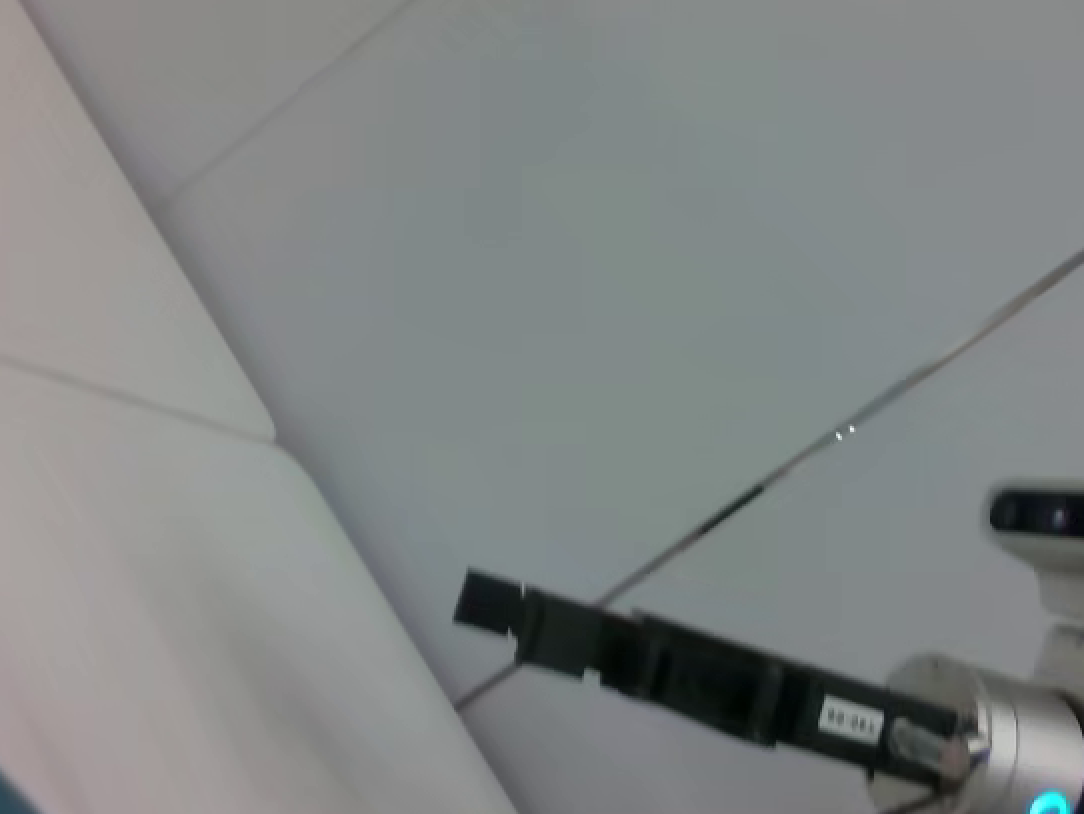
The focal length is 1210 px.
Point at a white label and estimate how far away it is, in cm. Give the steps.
Position in the image: (849, 721)
Edges: (821, 713), (881, 728)
Size in pixels = sqrt((881 - 821)^2 + (728 - 713)^2) = 62 px
Actual size: about 2.0 cm
Depth = focal length * actual size / size in pixels = 1210 * 2.0 / 62 = 39.0 cm
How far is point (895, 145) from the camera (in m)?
0.671
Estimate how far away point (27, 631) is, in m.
0.388
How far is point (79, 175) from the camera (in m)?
0.722
